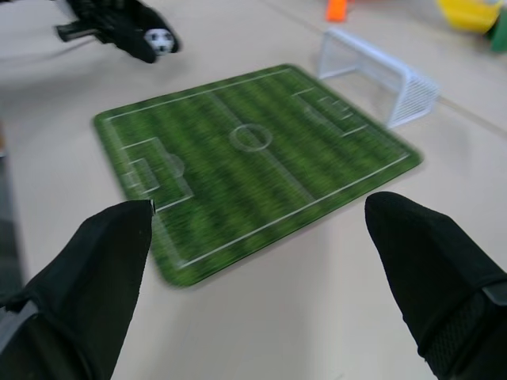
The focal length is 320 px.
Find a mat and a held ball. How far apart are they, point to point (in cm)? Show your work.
Mat: at (254, 159), depth ≈ 27.1 cm
Held ball: at (159, 39), depth ≈ 29.3 cm
Offset across the image ≈ 14.4 cm
Depth offset = 29.3 - 27.1 = 2.2 cm
Total distance = √(offset across the image² + depth offset²) = √(14.4² + 2.2²) = 14.6 cm
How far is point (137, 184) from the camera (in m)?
0.25
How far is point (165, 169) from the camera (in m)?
0.26
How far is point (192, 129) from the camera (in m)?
0.30
